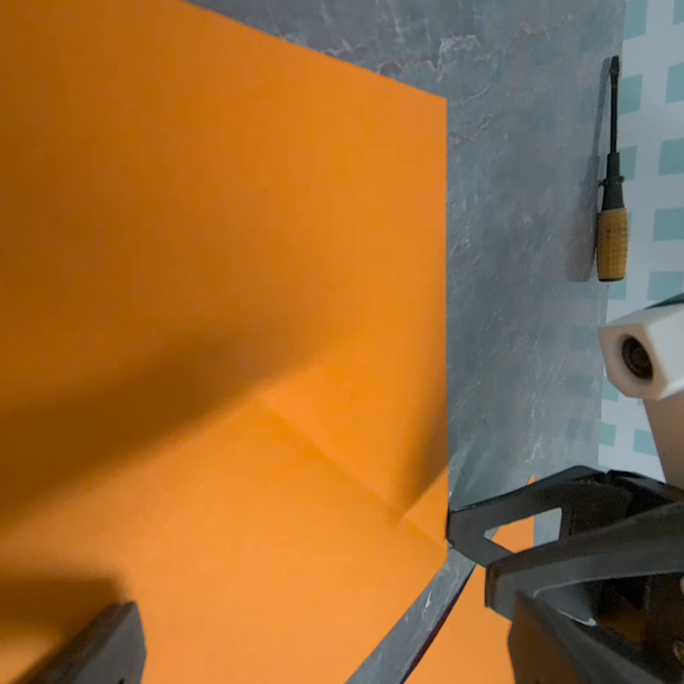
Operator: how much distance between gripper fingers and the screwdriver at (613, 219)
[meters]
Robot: 0.407 m
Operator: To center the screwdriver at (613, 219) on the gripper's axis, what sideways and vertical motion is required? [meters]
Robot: 0.245 m right; 0.033 m up
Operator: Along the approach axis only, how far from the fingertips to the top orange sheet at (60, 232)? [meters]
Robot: 0.020 m
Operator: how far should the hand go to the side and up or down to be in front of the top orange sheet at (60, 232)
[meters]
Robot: 0.046 m left; 0.074 m up
